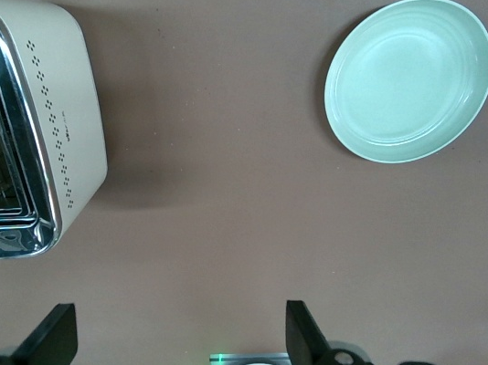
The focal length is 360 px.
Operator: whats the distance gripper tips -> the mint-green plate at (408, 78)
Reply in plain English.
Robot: The mint-green plate is located 43.1 cm from the end effector's fingertips.
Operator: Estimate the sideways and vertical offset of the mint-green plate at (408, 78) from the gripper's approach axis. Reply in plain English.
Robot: To center the mint-green plate at (408, 78) on the tool axis, the gripper moves 26.7 cm right and 16.0 cm up.
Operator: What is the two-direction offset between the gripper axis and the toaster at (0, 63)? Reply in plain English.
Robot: The alignment correction needed for the toaster at (0, 63) in the tool frame is 15.7 cm left and 14.3 cm up.
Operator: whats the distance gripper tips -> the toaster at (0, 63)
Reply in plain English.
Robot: The toaster is located 25.1 cm from the end effector's fingertips.
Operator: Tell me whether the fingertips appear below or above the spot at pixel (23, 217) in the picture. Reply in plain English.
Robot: The fingertips appear below the spot at pixel (23, 217) in the picture.
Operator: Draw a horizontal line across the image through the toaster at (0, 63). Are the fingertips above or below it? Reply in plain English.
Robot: In the image, the fingertips are below the toaster at (0, 63).
